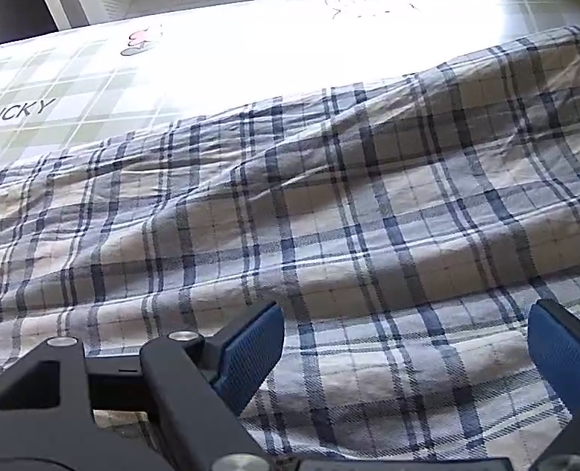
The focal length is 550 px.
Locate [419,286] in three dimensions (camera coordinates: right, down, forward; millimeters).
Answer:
(54, 22, 240)

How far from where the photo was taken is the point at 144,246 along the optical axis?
0.287 meters

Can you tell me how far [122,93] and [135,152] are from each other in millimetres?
99

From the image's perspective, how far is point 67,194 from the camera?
33.6 centimetres

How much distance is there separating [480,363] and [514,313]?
2.8 cm

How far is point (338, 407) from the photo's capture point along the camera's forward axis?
0.210 meters

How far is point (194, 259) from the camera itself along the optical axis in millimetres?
282

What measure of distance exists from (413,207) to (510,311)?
0.072 meters

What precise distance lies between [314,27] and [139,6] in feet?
5.408

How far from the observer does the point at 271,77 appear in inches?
15.29

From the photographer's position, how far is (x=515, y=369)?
0.202 meters

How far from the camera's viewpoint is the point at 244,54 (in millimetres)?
412

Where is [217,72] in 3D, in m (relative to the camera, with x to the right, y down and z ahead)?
(-0.055, -0.116, 0.405)

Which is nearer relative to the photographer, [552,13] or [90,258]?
[90,258]

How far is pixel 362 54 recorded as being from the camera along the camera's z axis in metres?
0.385

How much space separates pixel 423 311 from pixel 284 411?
0.233 ft

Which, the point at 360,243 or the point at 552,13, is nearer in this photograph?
the point at 360,243

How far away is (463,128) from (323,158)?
0.243 ft

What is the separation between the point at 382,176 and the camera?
28.4 cm

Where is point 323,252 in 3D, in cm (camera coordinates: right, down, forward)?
(1.5, 0.8, 26.4)
